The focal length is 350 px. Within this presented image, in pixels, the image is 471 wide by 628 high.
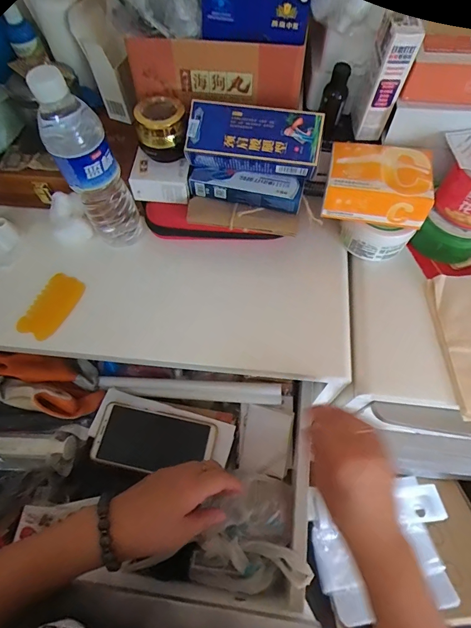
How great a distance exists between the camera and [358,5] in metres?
0.36

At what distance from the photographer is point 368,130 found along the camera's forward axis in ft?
1.41

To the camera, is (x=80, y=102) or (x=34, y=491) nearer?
(x=80, y=102)

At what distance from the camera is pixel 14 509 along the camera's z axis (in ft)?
1.49

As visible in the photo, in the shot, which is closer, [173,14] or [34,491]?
[173,14]

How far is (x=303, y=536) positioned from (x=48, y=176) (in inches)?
21.83

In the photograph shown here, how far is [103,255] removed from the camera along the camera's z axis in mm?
505

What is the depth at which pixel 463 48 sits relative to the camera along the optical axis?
37.5 cm

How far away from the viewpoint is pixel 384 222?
42.2 cm

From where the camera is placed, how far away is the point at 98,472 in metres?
0.51

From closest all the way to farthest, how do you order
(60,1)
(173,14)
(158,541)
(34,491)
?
(158,541)
(173,14)
(60,1)
(34,491)

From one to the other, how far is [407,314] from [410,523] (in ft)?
2.48

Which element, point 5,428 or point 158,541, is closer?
point 158,541

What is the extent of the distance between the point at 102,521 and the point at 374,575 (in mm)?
238

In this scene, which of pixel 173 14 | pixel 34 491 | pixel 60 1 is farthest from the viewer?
pixel 34 491

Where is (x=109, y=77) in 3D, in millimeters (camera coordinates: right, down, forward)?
(-161, -301, 451)

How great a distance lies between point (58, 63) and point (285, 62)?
29.7 cm

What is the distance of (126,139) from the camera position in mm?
520

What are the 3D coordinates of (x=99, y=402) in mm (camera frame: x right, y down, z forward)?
(-191, 124, 495)

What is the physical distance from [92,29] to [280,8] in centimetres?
22.6

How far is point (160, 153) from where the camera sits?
428 mm

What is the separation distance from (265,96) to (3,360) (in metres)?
0.49

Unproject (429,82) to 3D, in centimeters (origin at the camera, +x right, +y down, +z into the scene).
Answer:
(21.1, -25.1, 38.4)
